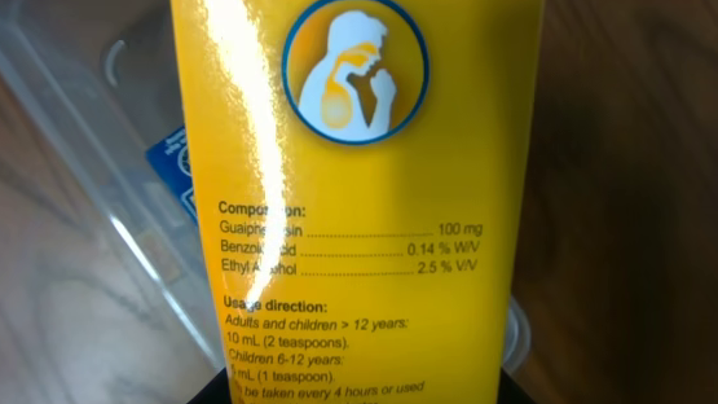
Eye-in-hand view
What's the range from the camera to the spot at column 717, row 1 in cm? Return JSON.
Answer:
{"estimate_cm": 32.2}
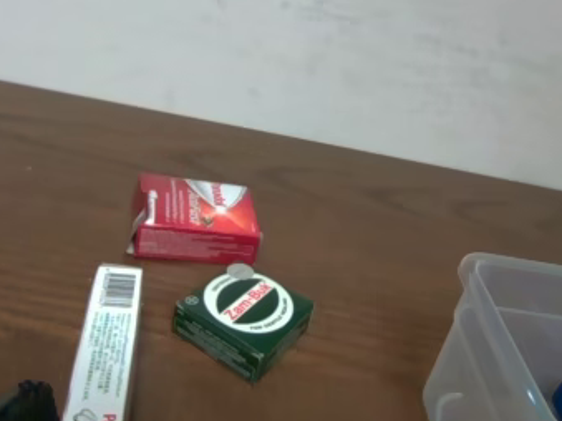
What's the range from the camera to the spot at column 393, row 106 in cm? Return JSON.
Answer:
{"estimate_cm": 60.4}
